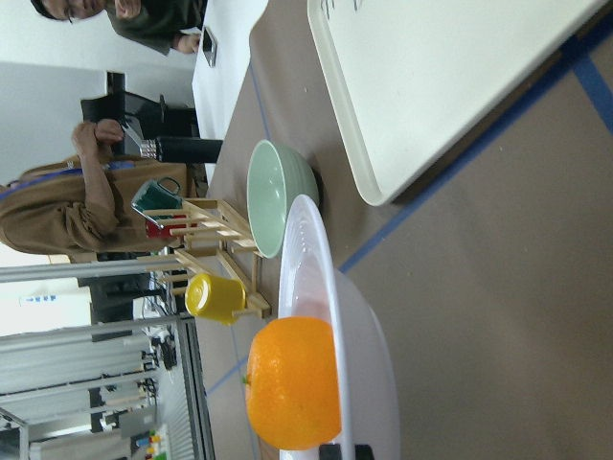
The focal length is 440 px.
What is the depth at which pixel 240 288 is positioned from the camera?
0.772m

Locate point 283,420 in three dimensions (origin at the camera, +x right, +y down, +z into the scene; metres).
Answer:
(-0.012, 0.096, 0.222)

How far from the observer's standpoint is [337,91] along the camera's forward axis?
1.549 ft

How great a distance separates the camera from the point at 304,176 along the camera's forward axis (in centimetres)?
50.3

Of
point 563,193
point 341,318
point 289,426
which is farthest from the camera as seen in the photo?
point 563,193

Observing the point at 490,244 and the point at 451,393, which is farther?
the point at 451,393

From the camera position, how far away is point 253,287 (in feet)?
2.533

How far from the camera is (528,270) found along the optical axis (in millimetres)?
288

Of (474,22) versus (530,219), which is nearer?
(530,219)

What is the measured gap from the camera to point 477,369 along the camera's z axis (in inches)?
13.31

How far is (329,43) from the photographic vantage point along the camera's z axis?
489 mm

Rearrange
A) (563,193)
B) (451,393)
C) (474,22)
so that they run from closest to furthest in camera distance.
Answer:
(563,193)
(474,22)
(451,393)

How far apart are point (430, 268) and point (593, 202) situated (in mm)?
153

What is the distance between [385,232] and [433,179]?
0.091m

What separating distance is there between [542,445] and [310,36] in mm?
481

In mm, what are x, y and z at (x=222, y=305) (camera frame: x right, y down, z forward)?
(-142, 130, 749)

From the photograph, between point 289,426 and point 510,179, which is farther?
point 510,179

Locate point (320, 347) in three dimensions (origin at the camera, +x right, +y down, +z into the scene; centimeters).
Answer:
(0.7, 6.3, 23.4)

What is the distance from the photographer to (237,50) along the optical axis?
102.6 cm

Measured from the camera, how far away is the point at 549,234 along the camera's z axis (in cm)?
27.0

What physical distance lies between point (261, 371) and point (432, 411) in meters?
0.231

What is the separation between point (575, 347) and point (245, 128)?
2.155 ft

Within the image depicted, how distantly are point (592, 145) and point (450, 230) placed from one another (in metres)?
0.128
